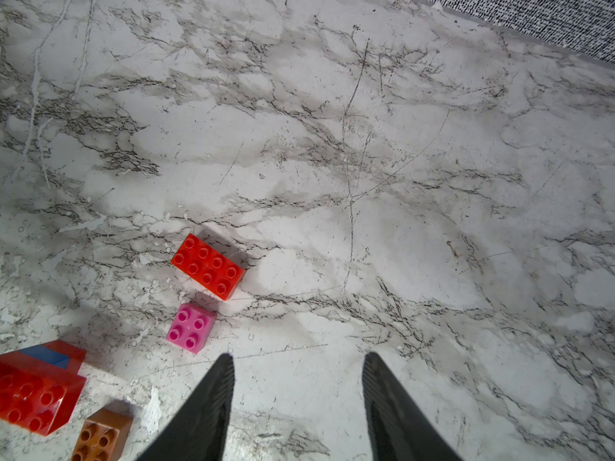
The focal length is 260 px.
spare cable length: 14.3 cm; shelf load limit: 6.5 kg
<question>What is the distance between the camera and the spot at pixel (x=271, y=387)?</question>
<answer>24.8 cm</answer>
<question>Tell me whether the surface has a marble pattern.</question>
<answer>Yes, the surface is white with grey marble-like veins.</answer>
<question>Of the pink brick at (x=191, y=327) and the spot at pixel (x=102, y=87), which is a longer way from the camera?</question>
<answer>the spot at pixel (x=102, y=87)</answer>
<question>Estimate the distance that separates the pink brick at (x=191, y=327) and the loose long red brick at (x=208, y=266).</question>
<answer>5.3 cm</answer>
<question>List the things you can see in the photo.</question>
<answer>There are red, pink, orange-brown and blue toy bricks on a marble-patterned surface, two dark gripper fingers, and a speckled black-and-white patch in the top right corner.</answer>
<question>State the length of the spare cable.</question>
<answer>14.3 cm</answer>
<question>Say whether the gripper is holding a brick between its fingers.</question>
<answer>No, it's empty.</answer>
